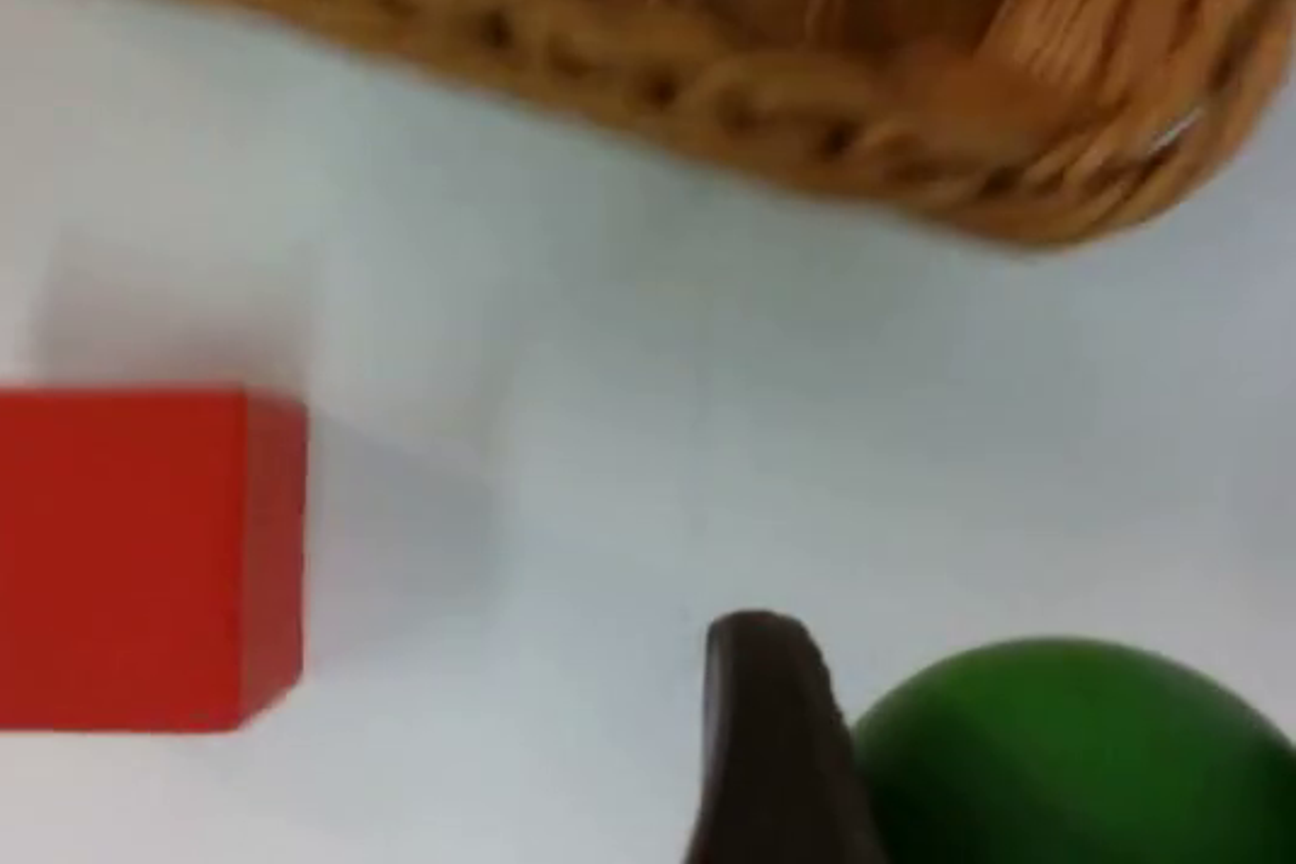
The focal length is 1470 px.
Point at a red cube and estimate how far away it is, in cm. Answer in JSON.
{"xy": [103, 559], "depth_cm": 20.2}
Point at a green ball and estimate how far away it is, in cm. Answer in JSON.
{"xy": [1066, 758], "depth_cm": 10.9}
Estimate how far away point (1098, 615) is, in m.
0.25
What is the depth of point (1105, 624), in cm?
24.9
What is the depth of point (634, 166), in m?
0.26
